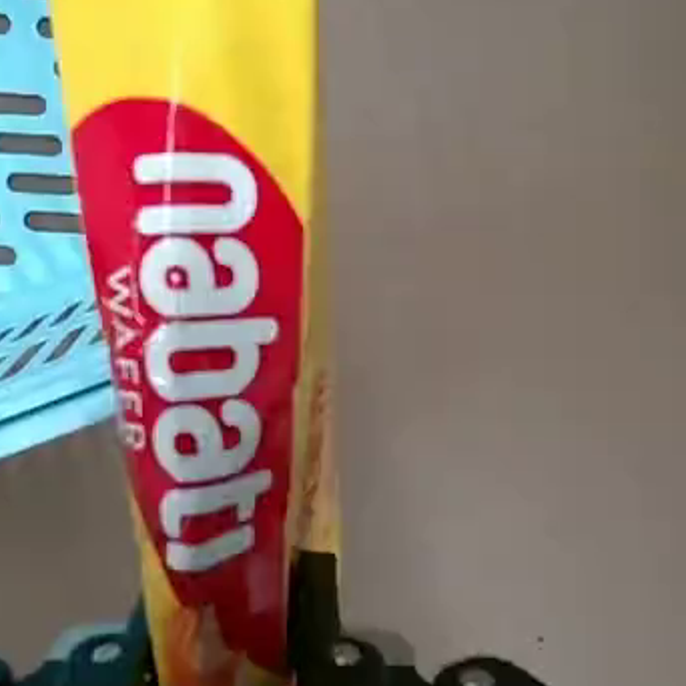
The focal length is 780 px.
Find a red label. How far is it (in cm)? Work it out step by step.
Position in the image: (195, 239)
Opposite edges: (120, 398), (298, 368)
Size in pixels = sqrt((298 - 120)^2 + (398 - 368)^2) = 181 px
Physical size: about 2.1 cm
Depth = focal length * physical size / size in pixels = 780 * 2.1 / 181 = 9.0 cm
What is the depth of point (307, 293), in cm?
9.2
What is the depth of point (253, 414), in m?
0.093
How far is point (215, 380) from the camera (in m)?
0.089
